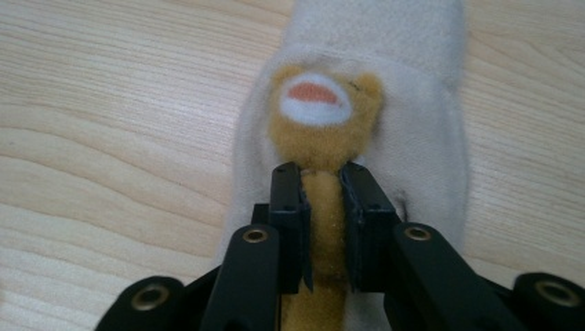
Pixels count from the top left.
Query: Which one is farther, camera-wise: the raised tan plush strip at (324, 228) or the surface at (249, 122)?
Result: the surface at (249, 122)
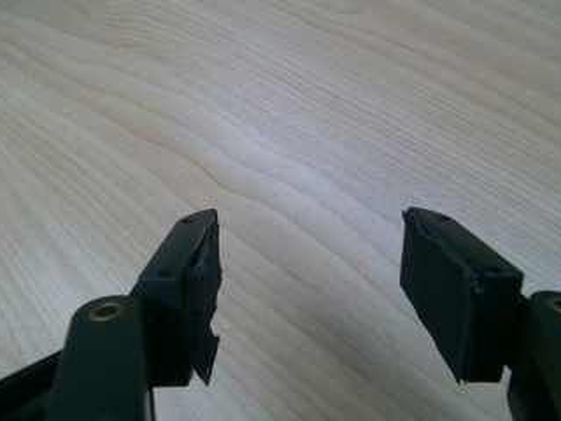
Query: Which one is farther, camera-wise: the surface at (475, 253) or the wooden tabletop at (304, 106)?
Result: the wooden tabletop at (304, 106)
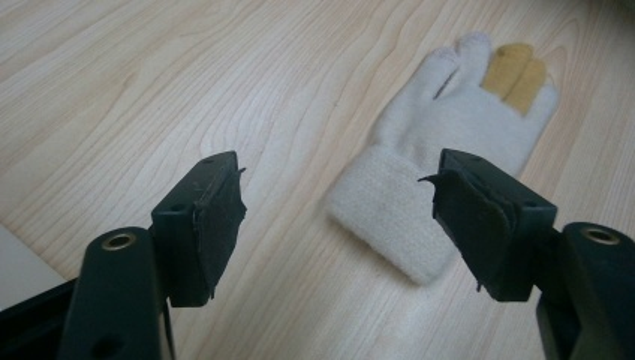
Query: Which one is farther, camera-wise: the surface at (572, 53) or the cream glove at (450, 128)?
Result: the surface at (572, 53)
